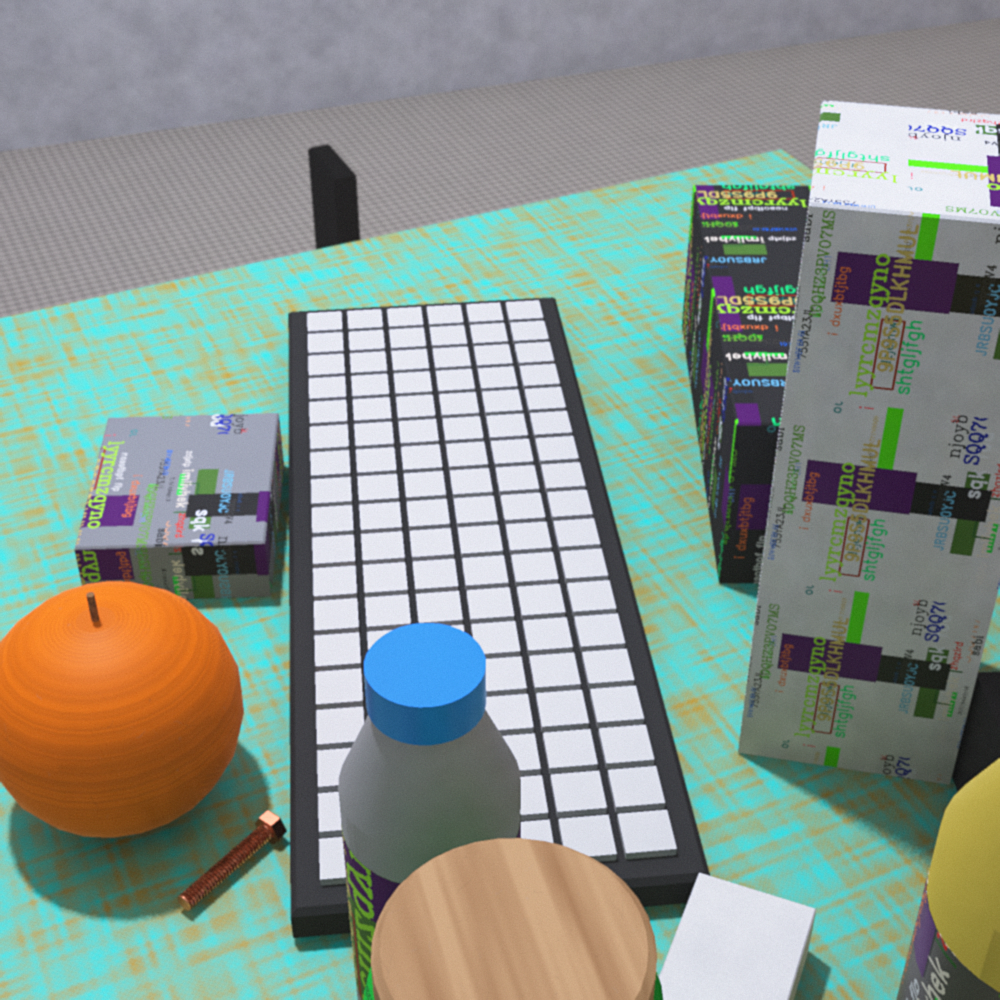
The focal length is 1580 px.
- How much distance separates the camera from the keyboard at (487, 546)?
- around 612 millimetres
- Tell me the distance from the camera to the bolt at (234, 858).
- around 503 millimetres
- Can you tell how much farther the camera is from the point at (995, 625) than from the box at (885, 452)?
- around 139 millimetres
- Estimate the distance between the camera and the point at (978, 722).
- around 512 millimetres
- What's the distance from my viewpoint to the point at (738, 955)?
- around 458 millimetres
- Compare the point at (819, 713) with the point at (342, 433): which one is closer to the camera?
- the point at (819, 713)
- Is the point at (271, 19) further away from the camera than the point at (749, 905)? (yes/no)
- yes
